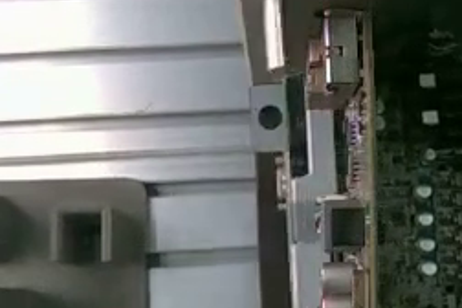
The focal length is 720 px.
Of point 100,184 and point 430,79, point 100,184 is lower.
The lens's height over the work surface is 40.1 cm.
